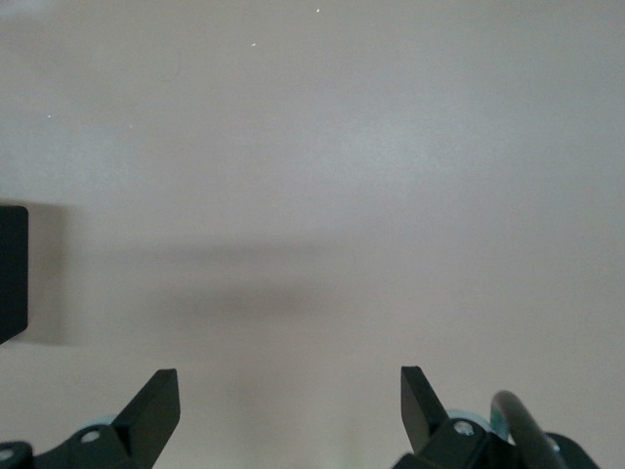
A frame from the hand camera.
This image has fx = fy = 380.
If I drew a straight line from the box at pixel x=13, y=274 to the surface at x=305, y=32, how long would it be, in centimetres? Answer: 61.7
The surface at x=239, y=434 is how far from the camera, in centimetres? Answer: 68.6
What depth would a depth sensor at the camera report for the box at pixel x=13, y=274, in centimetres? Answer: 61.8
Nearer to camera: the surface at x=27, y=447, or the surface at x=141, y=279? Answer: surface at x=27, y=447
how far apart the surface at x=27, y=447 and the surface at x=392, y=229
Answer in centimetres. Answer: 56.8
Depth reading at the surface at x=407, y=180, in centimetres? Answer: 61.4
